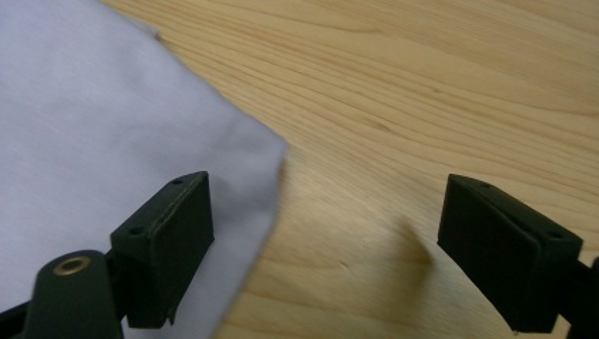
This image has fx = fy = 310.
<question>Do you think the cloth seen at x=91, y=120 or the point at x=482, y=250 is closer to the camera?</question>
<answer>point at x=482, y=250</answer>
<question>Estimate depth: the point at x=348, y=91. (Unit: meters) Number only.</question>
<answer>0.135</answer>
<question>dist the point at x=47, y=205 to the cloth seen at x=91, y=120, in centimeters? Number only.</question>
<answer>3.5</answer>
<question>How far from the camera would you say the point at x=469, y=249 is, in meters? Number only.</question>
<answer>0.077</answer>
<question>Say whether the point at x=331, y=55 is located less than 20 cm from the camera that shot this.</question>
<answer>yes</answer>
